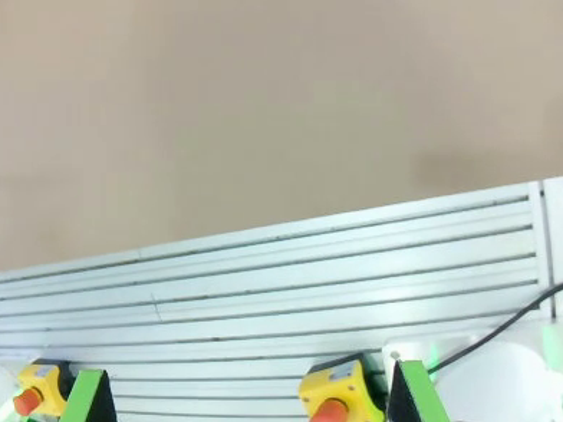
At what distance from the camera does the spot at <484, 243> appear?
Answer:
0.514m
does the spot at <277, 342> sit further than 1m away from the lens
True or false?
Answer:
False
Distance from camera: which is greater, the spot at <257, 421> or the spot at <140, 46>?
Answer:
The spot at <257, 421>
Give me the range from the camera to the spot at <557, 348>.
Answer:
0.500m
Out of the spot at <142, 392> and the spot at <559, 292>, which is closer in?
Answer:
The spot at <559, 292>
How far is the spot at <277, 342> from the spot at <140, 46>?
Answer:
0.386m
